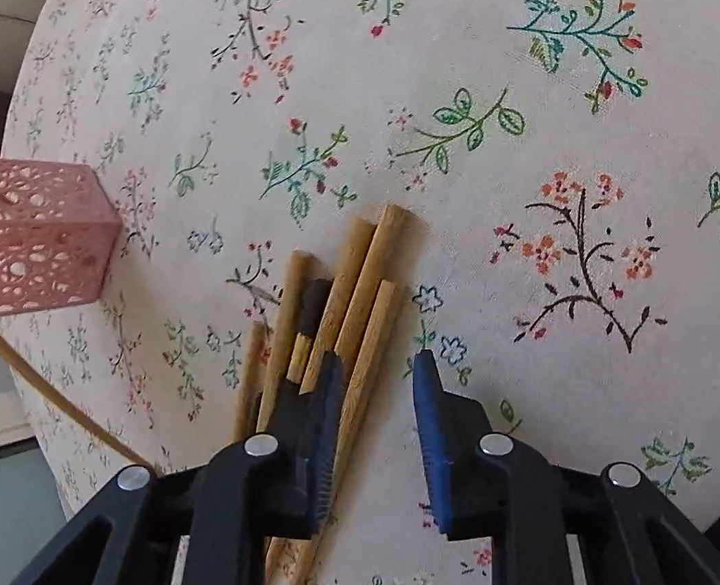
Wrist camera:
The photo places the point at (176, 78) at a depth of 18.6 centimetres.
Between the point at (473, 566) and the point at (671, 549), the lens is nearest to the point at (671, 549).
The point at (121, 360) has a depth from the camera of 23.7 centimetres.
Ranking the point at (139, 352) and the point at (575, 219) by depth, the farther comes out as the point at (139, 352).
